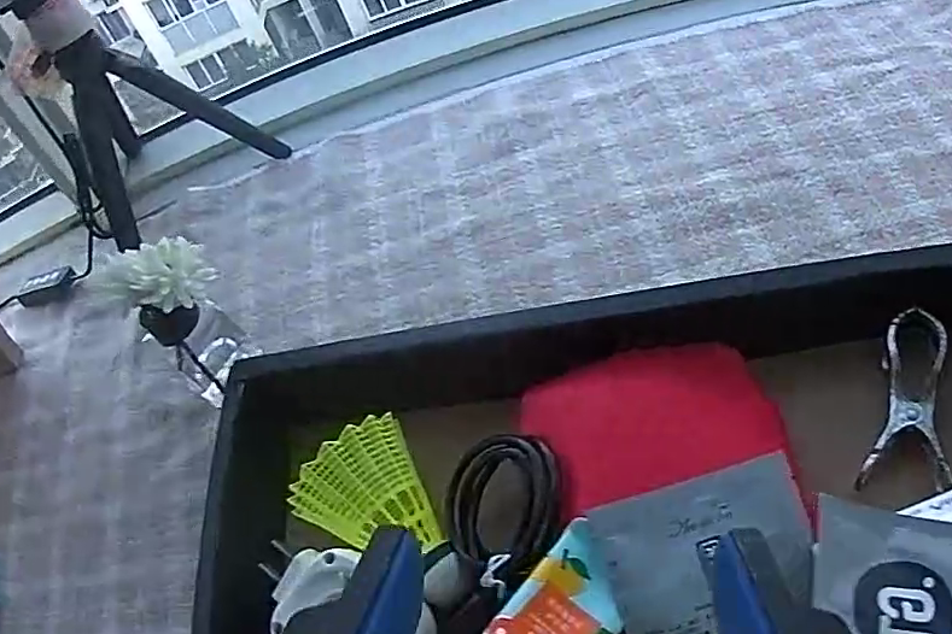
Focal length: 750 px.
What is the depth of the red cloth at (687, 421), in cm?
29.3
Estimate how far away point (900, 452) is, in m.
0.290
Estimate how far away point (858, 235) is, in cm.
35.7
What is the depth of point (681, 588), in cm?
23.6
